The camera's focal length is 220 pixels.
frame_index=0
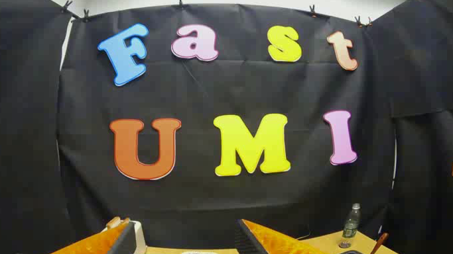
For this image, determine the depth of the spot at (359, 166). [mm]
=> about 980 mm
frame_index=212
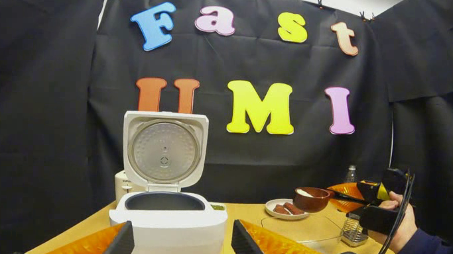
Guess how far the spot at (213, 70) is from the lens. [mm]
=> about 1063 mm
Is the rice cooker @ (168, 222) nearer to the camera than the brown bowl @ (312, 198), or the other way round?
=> the rice cooker
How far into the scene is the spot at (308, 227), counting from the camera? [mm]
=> about 637 mm
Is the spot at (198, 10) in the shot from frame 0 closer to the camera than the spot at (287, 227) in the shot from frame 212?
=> no
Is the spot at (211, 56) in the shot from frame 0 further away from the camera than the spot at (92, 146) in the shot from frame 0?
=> yes
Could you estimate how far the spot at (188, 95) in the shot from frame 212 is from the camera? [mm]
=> about 1038 mm
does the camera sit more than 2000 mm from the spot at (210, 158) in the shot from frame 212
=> no
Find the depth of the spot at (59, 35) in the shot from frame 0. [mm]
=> about 714 mm
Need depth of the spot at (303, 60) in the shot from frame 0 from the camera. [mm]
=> about 1029 mm
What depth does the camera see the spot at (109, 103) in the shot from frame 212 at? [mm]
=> about 949 mm
